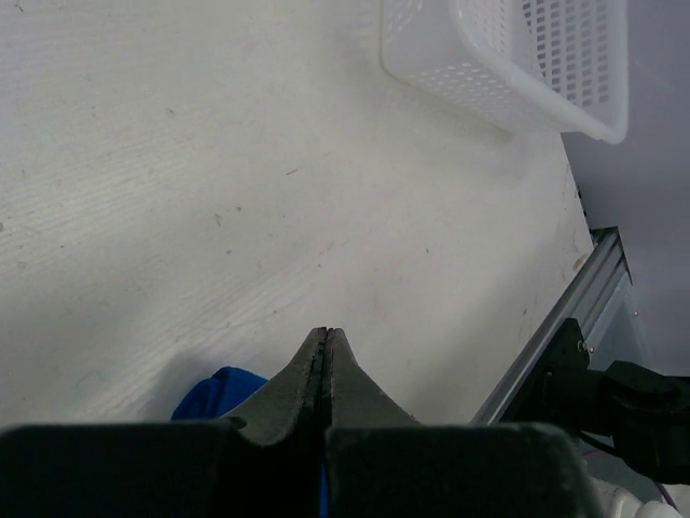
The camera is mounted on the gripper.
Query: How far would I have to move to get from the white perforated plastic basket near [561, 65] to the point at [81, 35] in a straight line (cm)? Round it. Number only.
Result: 44
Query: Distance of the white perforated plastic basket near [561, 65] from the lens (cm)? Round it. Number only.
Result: 44
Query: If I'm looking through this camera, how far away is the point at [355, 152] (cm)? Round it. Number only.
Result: 32
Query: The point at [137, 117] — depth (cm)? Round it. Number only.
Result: 23
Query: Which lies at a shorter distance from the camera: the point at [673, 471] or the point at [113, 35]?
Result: point at [113, 35]
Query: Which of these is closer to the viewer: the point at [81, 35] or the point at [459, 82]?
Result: point at [81, 35]
